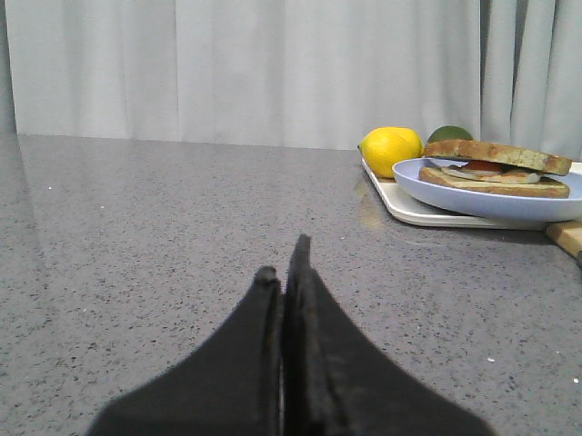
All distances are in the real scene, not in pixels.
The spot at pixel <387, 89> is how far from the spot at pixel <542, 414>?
61.2 centimetres
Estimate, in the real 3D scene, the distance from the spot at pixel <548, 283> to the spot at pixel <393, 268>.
My estimate is 11.9 centimetres.
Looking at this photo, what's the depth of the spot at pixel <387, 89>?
75.9 centimetres from the camera.
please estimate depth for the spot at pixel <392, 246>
Estimated at 40.6 centimetres.
